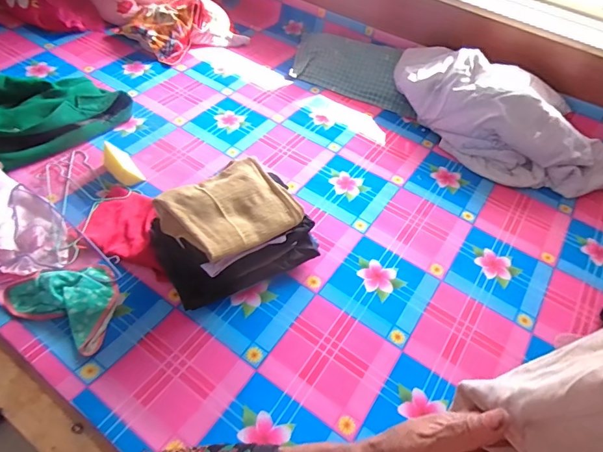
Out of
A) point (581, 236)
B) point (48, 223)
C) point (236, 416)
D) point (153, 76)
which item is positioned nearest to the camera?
point (236, 416)

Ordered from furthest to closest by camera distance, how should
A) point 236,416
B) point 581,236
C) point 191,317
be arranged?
point 581,236, point 191,317, point 236,416

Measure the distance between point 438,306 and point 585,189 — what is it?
0.699 m

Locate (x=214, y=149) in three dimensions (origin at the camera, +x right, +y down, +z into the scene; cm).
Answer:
(-28.0, -24.6, 131.7)

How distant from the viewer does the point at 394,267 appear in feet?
3.699

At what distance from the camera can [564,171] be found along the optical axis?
53.62 inches

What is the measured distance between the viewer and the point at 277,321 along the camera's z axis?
972 mm

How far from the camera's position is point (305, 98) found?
1.558 metres

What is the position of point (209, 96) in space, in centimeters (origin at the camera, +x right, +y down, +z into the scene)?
(-33.3, -46.8, 148.9)

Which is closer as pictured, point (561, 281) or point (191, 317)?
point (191, 317)

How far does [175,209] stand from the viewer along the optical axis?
35.56 inches

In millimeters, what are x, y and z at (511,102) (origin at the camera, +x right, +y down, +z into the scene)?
(633, -375, 1331)

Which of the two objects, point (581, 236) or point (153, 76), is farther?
point (153, 76)

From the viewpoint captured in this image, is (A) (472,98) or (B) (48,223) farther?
(A) (472,98)

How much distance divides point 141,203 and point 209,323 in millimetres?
405

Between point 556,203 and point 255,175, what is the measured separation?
0.978m

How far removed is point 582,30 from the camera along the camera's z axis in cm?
155.3

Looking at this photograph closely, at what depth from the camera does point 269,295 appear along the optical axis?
101.5cm

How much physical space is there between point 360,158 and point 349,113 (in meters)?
0.249

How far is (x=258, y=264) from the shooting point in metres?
0.999

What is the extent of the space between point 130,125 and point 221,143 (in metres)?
0.316

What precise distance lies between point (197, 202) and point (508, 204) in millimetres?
974

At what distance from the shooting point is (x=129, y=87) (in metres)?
1.460
